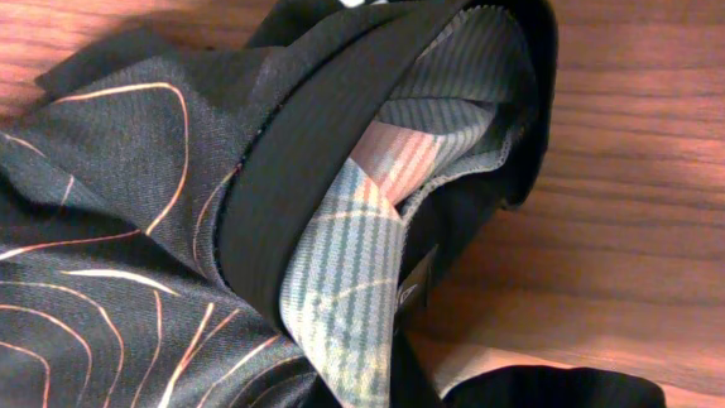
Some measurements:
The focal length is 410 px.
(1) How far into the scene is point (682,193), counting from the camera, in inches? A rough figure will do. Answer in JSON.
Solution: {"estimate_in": 5}
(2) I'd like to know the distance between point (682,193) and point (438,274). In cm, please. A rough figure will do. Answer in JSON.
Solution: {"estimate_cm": 8}
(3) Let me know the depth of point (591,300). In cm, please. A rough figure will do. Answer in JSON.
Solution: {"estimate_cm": 14}
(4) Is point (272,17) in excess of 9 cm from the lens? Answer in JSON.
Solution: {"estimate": true}
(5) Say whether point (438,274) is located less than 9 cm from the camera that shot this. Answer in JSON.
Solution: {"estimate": false}
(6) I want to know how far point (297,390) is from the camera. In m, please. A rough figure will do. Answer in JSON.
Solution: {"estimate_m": 0.14}
